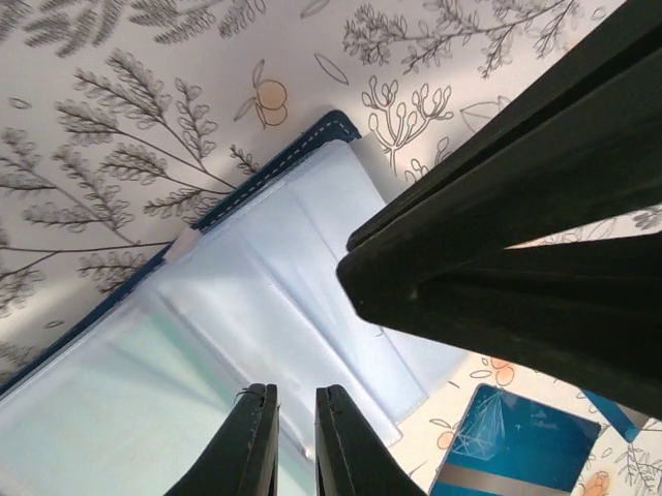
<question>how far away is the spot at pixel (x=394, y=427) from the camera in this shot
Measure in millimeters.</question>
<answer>168</answer>
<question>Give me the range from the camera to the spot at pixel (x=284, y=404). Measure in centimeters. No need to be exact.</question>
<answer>14</answer>
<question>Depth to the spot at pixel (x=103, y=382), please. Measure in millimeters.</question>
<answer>121</answer>
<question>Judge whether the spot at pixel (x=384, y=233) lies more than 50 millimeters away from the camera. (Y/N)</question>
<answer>Y.</answer>
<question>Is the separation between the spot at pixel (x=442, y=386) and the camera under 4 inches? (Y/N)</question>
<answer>N.</answer>
